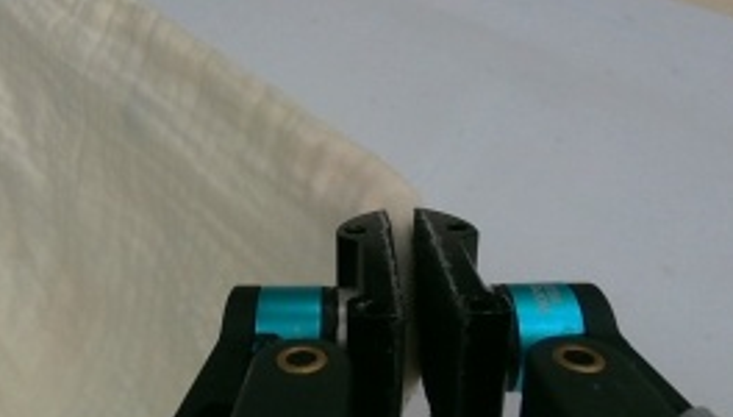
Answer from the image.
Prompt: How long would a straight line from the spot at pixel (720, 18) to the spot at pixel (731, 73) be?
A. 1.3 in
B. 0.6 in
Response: A. 1.3 in

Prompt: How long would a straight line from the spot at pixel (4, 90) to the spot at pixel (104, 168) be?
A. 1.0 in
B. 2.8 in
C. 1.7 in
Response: B. 2.8 in

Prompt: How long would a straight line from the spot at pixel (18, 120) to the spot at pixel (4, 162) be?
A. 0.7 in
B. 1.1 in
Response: A. 0.7 in

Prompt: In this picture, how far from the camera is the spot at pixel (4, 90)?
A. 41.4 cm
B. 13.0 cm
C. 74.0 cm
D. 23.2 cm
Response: D. 23.2 cm

